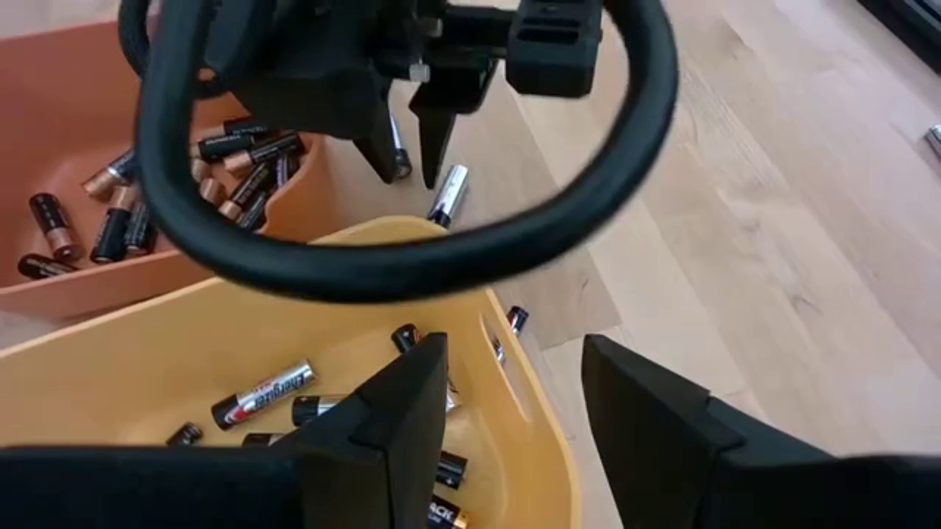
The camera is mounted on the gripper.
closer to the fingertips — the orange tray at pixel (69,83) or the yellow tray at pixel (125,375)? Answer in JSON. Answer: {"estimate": "yellow tray"}
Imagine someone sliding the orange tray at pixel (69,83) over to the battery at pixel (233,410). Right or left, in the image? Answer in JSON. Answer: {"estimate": "right"}
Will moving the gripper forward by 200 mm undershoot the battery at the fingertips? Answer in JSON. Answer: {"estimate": false}
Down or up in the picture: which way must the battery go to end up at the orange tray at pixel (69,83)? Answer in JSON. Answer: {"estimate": "up"}
